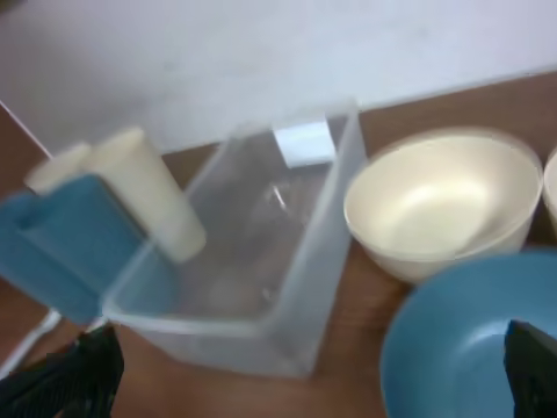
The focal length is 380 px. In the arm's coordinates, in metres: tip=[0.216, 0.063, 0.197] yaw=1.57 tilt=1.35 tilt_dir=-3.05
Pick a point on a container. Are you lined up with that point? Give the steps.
Container: at (240, 323)
Spot straight below the gripper: below the picture
Offset right in the picture ≈ -0.101 m
Offset up in the picture ≈ 0.115 m
Picture right, in the arm's axes = (cos(yaw), sin(yaw)) = (cos(1.57), sin(1.57)) = (0.001, 1.000)
Picture up, in the arm's axes = (-sin(yaw), cos(yaw)) = (-1.000, 0.001)
Move = offset right × picture right + offset up × picture up = -0.101 × (0.001, 1.000) + 0.115 × (-1.000, 0.001) = (-0.115, -0.101) m
New position = tip + move = (0.216, 0.063) + (-0.115, -0.101) = (0.101, -0.038) m
Distance to move = √((-0.115)² + (-0.101)²) = 0.153 m
Lined up (within 0.02 m)? 0.153 ≥ 0.02, so no
